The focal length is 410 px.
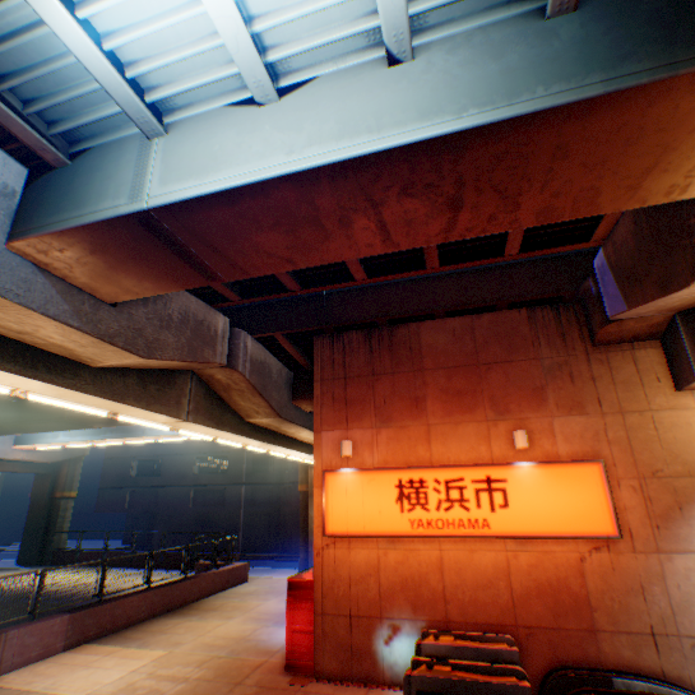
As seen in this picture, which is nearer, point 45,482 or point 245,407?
point 245,407

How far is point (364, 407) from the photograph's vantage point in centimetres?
1162

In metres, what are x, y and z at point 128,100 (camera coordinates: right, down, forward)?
(-2.88, -3.23, 5.24)

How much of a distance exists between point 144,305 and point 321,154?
18.8 feet

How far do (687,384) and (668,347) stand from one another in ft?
3.29

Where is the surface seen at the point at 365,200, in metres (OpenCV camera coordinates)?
(0.23, -1.94, 5.43)

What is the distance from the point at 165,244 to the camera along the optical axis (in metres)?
6.15

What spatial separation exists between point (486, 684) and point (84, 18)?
11.1m

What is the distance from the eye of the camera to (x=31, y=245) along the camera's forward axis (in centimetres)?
604

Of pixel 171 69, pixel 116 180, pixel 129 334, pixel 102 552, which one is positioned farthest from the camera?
pixel 102 552

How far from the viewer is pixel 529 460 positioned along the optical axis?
10.1 metres

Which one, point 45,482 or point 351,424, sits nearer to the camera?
point 351,424

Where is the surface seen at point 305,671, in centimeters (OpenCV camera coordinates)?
(-105, 795, 997)

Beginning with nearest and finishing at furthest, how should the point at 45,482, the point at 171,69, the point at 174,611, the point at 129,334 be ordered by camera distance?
the point at 171,69 < the point at 129,334 < the point at 174,611 < the point at 45,482

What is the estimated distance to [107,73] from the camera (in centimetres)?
490

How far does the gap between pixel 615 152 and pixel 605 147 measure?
0.18 m

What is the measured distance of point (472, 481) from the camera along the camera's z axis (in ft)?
33.1

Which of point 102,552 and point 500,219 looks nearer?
point 500,219

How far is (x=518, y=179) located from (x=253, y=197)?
11.0ft

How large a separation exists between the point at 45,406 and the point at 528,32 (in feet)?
76.5

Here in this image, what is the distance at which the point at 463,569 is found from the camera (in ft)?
31.8

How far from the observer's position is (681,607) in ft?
28.0

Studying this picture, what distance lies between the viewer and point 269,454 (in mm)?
39811
